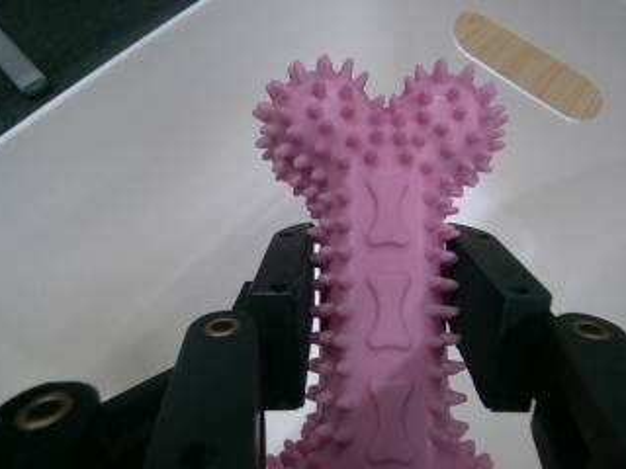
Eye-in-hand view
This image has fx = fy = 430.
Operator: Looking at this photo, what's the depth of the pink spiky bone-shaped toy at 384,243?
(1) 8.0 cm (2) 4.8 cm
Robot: (1)
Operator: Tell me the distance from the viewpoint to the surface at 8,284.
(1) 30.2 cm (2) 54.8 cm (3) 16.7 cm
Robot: (3)
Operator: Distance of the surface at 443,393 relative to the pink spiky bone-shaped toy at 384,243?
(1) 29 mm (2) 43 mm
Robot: (1)
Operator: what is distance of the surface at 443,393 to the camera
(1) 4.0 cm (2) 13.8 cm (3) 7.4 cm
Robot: (3)
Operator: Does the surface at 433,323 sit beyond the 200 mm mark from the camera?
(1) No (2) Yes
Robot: (1)
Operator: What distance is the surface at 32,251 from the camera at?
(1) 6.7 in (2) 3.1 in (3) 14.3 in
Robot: (1)
